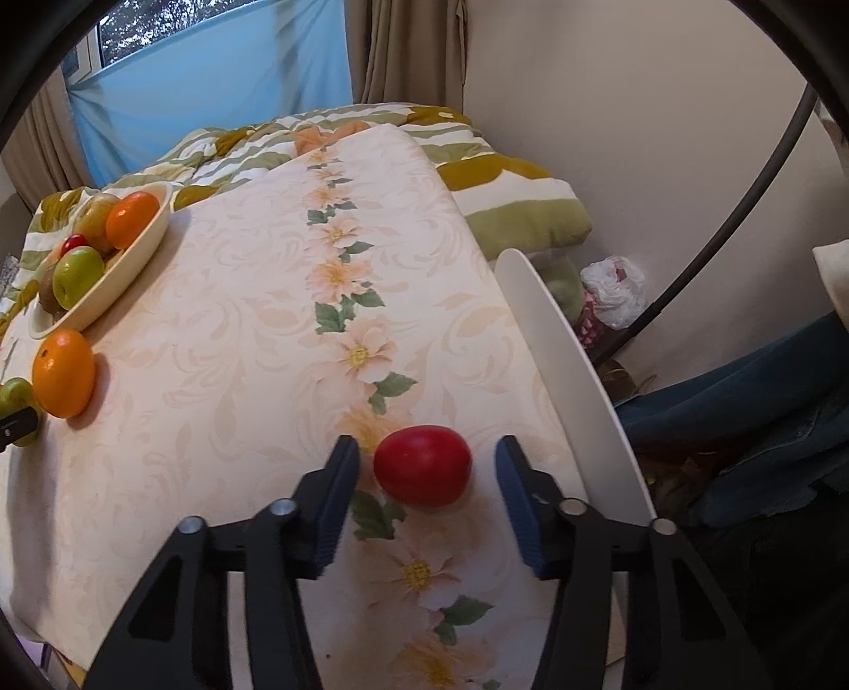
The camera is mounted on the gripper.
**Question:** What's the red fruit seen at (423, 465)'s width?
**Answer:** 1.4 inches

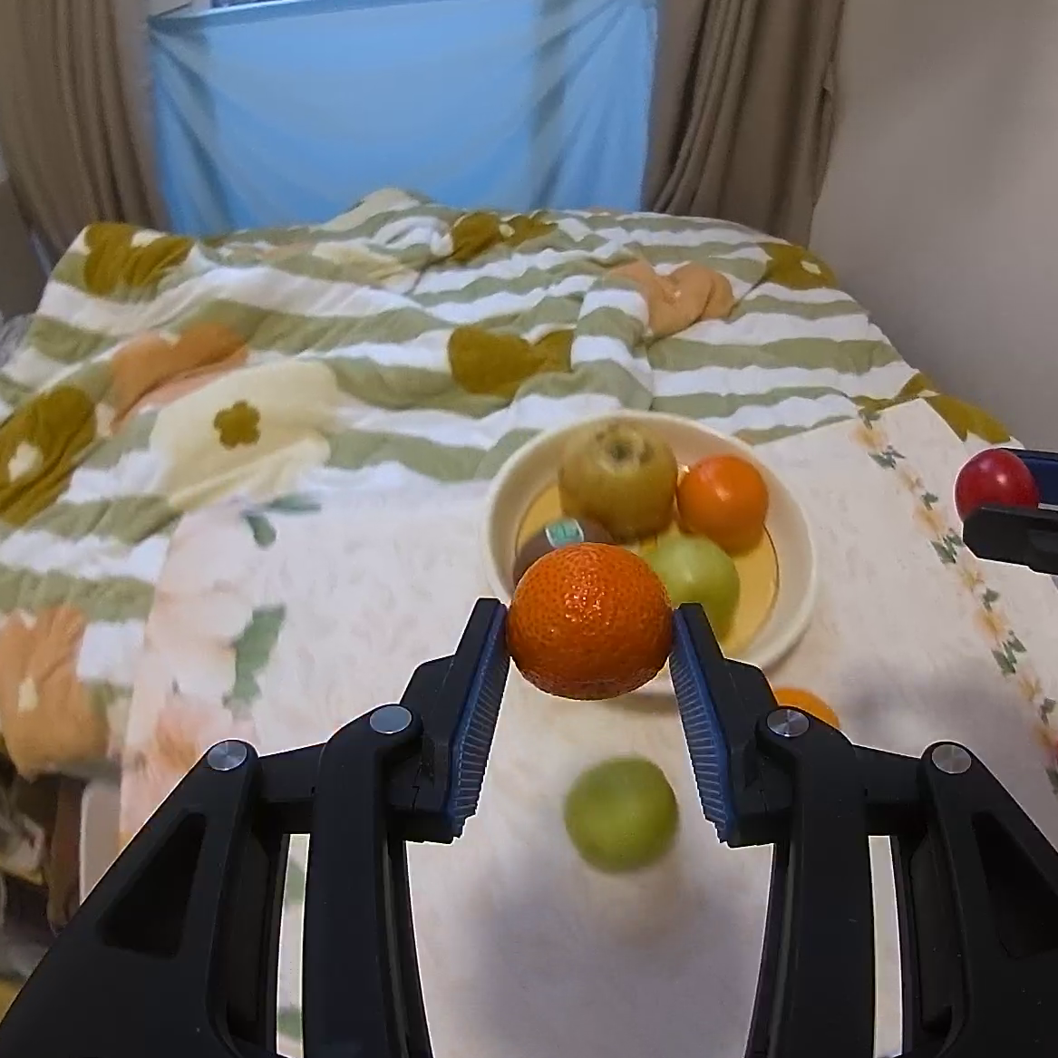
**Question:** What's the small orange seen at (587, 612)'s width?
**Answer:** 1.4 inches

